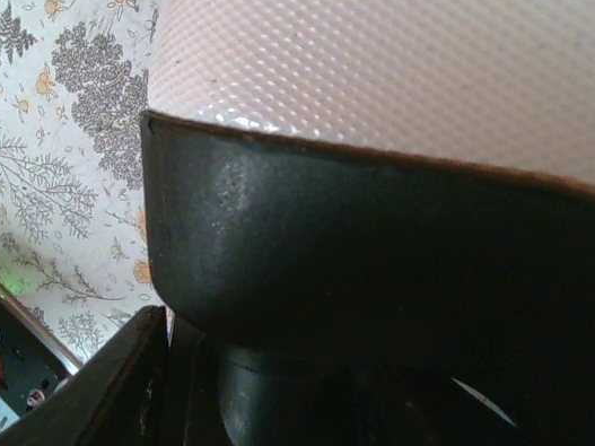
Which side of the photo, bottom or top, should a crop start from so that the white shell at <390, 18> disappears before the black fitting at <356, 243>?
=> top
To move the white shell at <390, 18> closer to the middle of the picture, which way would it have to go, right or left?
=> left
